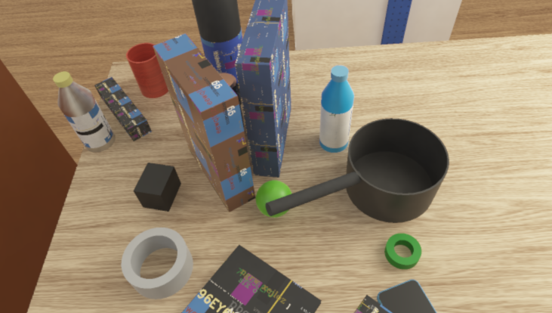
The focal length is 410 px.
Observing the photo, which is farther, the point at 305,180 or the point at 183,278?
the point at 305,180

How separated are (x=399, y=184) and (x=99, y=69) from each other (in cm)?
182.0

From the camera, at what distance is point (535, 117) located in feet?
2.823

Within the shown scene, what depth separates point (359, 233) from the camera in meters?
0.715

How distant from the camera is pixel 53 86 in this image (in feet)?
6.653

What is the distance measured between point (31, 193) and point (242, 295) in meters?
0.820

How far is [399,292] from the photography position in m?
0.639

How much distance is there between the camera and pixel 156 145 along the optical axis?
871 millimetres

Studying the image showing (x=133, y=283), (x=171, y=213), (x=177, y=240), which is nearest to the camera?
(x=133, y=283)

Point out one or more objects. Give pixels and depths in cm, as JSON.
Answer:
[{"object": "pot", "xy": [386, 167], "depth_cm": 79.6}, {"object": "mug", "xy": [146, 70], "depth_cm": 90.2}, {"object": "bottle", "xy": [83, 114], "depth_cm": 78.6}, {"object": "block", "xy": [158, 187], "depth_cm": 73.3}]

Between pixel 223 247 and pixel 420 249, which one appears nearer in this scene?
pixel 420 249

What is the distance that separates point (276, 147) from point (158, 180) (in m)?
0.224

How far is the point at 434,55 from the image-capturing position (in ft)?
3.296

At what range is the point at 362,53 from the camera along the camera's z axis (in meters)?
1.026

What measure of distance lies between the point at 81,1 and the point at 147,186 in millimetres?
2266

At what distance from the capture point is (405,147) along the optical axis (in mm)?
796

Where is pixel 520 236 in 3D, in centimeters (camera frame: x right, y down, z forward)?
(42.0, 13.7, 69.5)

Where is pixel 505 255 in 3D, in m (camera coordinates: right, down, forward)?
(0.383, 0.165, 0.675)
